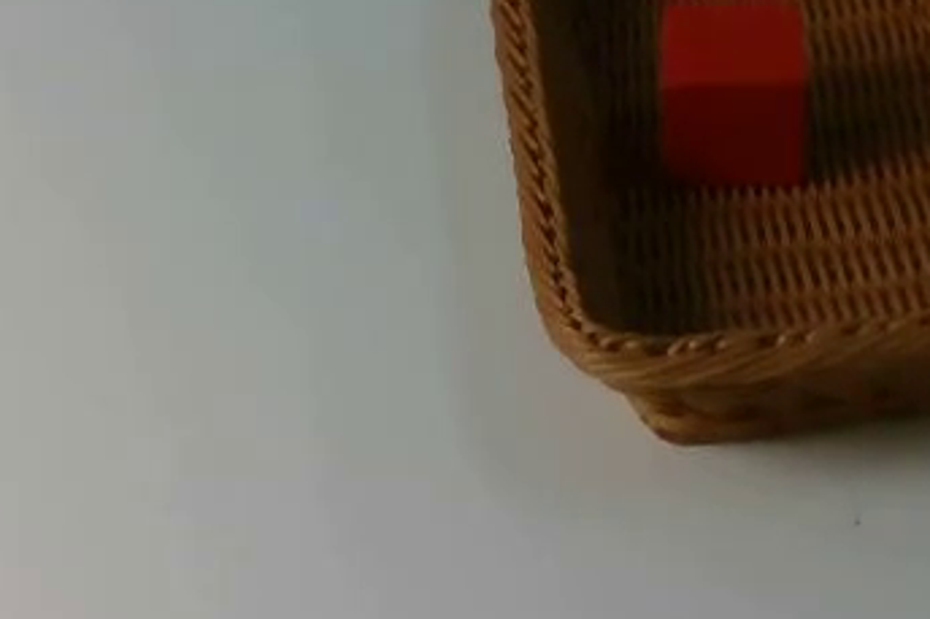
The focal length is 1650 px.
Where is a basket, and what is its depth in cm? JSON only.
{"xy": [852, 333], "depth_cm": 48.4}
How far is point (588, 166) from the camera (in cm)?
59.7
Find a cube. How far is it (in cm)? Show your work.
Location: (731, 90)
Edges: (733, 1), (733, 187)
Size in the image = 187 - 1 = 186 px
Real size ≈ 6.9 cm
Distance = focal length * real size / size in the image = 1650 * 6.9 / 186 = 61.2 cm
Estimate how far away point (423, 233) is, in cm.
62.7
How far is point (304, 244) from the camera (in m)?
0.631
